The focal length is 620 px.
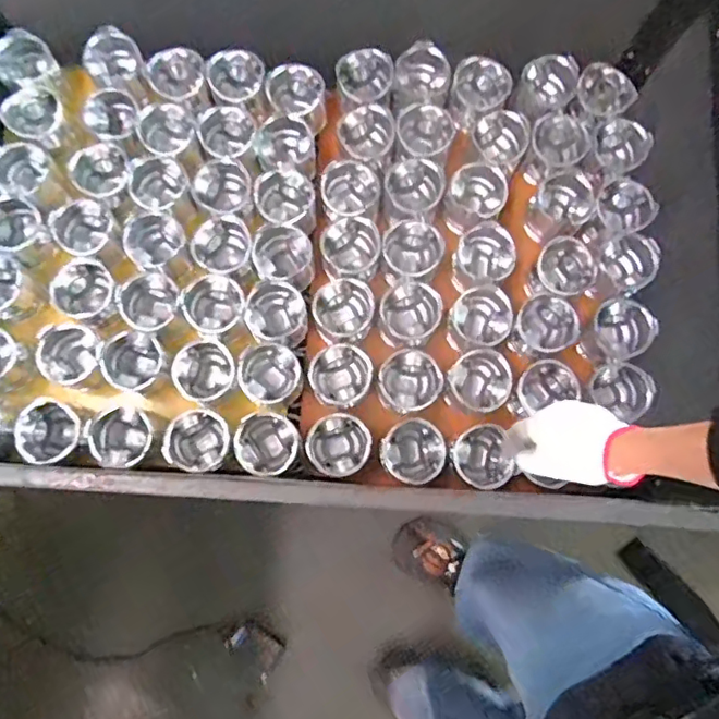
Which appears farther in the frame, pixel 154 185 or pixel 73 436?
pixel 154 185

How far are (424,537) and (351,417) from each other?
46.1 centimetres

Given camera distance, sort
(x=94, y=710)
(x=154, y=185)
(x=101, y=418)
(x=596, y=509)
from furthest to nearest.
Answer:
(x=94, y=710) → (x=154, y=185) → (x=101, y=418) → (x=596, y=509)

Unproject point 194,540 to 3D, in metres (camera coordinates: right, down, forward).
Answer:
(-0.336, 0.368, 1.246)

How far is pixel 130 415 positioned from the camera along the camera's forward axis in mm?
890

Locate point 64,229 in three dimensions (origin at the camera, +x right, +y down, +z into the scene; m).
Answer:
(-0.452, -0.199, 0.942)

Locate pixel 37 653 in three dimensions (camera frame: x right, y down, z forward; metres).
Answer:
(-0.643, 0.586, 1.219)

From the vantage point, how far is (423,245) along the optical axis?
95.4 cm

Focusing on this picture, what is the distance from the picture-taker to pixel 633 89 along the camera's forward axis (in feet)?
3.260

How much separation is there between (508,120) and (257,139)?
0.396 metres

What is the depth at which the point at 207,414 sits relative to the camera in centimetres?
87.2

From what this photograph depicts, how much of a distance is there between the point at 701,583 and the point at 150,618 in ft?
3.323

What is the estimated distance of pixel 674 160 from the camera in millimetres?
899

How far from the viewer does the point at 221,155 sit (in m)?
0.971

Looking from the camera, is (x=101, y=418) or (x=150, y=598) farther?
(x=150, y=598)

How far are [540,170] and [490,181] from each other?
0.090m

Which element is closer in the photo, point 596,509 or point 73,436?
point 596,509

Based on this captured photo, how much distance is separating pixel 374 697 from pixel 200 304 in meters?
0.841

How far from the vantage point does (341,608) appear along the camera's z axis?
1.233 m

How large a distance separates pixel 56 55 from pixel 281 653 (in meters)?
1.144

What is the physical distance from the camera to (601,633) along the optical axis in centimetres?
52.7

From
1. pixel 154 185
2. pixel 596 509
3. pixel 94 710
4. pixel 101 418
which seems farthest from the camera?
pixel 94 710

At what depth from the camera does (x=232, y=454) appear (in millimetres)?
880
